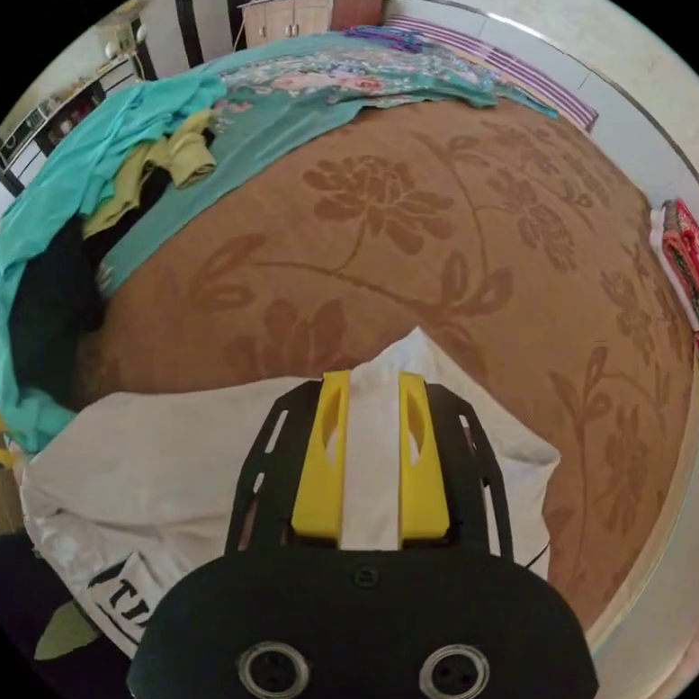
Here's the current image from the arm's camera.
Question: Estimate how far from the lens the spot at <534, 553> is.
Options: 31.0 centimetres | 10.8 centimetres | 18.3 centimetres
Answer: 18.3 centimetres

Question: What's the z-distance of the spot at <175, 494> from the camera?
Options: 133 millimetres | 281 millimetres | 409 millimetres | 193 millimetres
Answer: 193 millimetres

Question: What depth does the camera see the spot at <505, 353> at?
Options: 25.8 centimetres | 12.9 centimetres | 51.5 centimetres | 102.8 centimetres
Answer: 25.8 centimetres

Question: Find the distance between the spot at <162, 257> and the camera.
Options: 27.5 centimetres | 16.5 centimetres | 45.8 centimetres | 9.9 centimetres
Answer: 27.5 centimetres

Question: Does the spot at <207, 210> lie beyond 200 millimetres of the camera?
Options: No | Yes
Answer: Yes

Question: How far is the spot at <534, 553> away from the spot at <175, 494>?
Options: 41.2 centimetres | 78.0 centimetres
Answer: 41.2 centimetres

